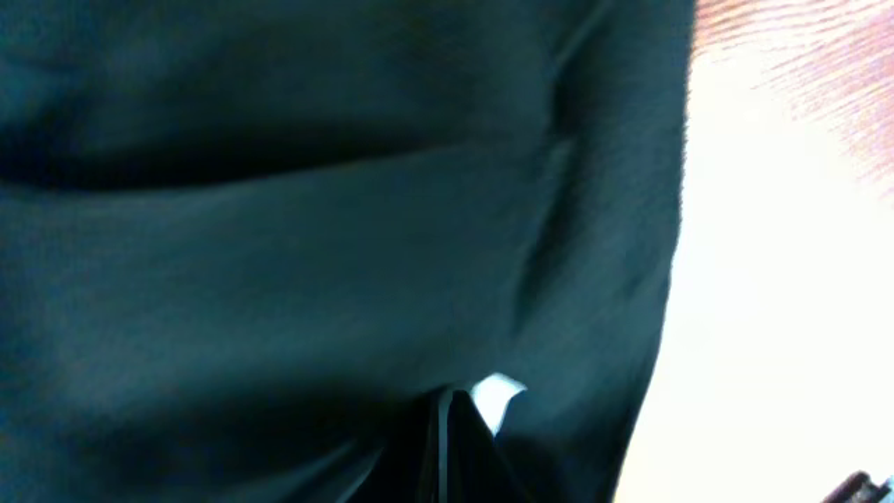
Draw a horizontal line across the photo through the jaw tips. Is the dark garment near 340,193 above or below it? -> above
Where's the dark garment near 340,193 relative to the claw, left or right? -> left
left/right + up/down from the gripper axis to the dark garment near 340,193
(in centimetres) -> left by 2 centimetres, then up by 4 centimetres
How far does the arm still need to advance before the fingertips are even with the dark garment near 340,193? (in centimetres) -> approx. 3 centimetres
